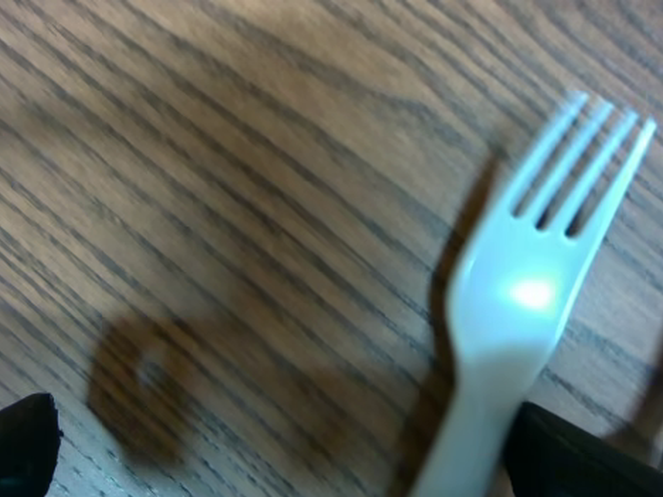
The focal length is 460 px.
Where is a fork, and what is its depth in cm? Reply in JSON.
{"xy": [527, 256], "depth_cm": 9.6}
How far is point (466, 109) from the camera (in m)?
0.10
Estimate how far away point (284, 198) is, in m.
0.10
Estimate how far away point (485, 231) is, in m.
0.10
